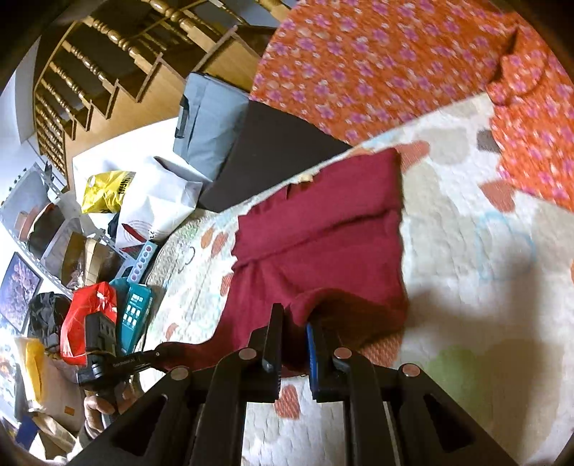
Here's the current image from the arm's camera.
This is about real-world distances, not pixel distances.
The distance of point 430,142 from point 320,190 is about 23 cm.
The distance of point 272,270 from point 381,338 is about 23 cm.
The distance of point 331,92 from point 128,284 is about 99 cm.
